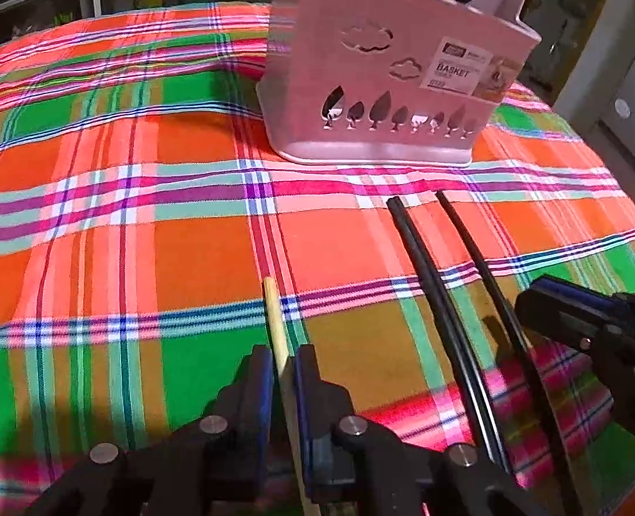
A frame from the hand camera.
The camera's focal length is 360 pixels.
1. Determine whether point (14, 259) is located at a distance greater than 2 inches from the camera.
yep
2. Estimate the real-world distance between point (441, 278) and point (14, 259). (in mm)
203 millimetres
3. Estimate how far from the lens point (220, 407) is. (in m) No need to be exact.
0.09 metres
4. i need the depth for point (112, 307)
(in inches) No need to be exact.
5 inches
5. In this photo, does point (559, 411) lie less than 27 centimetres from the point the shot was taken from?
yep
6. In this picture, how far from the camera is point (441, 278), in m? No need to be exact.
0.16 metres
